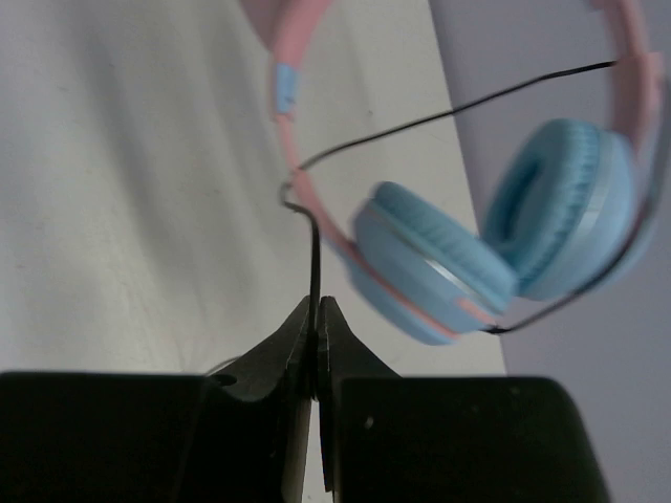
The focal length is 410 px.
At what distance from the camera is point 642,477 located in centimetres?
57.8

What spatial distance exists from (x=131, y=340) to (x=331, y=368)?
0.324 metres

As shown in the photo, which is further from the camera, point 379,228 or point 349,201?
point 349,201

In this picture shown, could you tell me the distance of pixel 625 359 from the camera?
549mm

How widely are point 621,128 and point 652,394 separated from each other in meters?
0.488

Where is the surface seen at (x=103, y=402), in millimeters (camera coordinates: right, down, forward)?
(-19, 12, 33)

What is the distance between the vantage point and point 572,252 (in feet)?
0.616

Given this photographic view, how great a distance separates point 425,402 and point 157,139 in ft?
1.284

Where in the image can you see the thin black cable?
(315, 252)

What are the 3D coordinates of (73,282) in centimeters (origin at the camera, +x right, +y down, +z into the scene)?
(-21.1, 2.0, 32.7)

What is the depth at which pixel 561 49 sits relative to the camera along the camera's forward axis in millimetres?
498

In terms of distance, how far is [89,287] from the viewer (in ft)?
1.095

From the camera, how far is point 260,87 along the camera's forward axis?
426 millimetres

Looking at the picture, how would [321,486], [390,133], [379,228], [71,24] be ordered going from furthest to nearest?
[390,133], [71,24], [379,228], [321,486]

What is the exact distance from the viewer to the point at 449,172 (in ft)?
1.955

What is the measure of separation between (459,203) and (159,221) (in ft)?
1.381

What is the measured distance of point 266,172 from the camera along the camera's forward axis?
42.9cm

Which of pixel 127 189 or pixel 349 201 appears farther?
pixel 349 201
